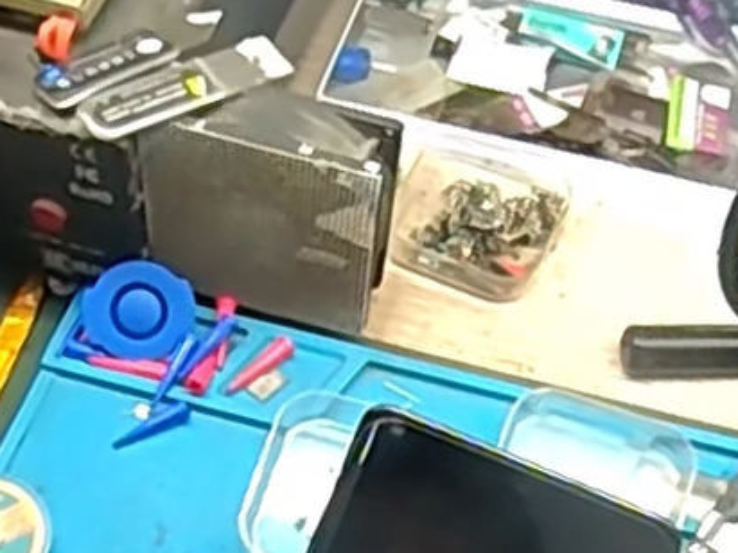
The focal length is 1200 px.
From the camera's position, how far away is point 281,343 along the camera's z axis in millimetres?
423

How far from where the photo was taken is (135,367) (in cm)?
41.7

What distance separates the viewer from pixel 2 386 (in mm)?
416

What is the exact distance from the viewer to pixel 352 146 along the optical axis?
0.38 m

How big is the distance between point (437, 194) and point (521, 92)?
66 millimetres

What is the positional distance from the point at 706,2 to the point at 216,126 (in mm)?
254

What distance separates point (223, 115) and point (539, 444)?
149mm

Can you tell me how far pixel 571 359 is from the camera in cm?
44.0

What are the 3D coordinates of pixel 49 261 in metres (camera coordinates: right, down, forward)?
(-0.115, -0.005, 0.431)

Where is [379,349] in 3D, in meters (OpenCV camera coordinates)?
(0.004, 0.027, 0.429)

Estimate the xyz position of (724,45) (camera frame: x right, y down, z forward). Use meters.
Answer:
(0.151, -0.097, 0.525)

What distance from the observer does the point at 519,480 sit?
0.26 metres

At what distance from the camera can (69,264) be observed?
17.00 inches

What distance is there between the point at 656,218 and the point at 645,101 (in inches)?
2.52

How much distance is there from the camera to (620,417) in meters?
0.41

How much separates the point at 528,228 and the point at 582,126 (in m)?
0.07

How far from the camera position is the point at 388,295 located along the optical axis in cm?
45.2
